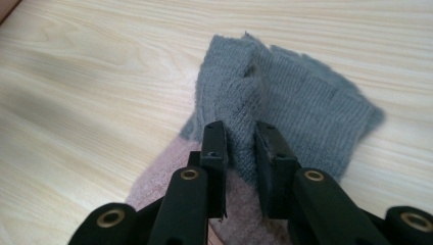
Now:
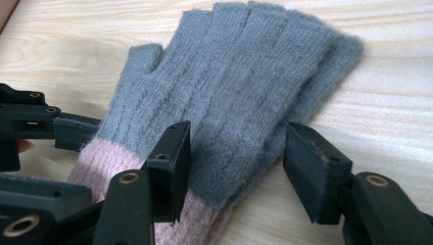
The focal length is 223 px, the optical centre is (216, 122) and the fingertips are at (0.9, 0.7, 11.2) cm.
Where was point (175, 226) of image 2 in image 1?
[223, 221]
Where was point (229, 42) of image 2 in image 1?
[292, 90]
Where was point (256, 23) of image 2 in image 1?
[313, 83]
